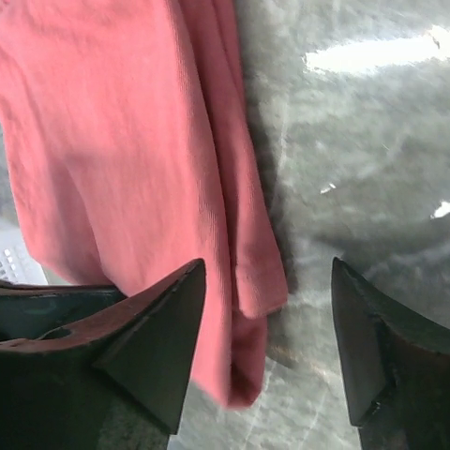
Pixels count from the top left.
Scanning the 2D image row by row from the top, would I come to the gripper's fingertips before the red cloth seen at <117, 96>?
No.
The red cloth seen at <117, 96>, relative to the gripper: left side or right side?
Left for the red cloth seen at <117, 96>.
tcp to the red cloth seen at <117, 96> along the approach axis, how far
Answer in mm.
I'd say 73 millimetres.
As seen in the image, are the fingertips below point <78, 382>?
No.
